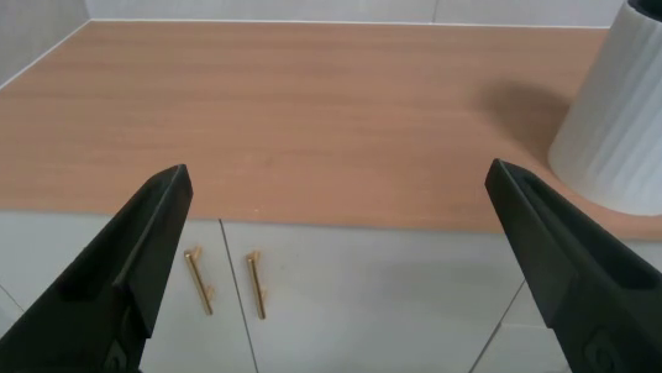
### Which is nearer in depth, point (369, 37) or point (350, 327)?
point (350, 327)

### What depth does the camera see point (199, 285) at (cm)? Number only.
49.3

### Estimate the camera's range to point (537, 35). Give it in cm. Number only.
78.0

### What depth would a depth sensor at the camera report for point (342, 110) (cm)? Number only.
55.5

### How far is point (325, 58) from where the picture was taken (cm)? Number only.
67.7

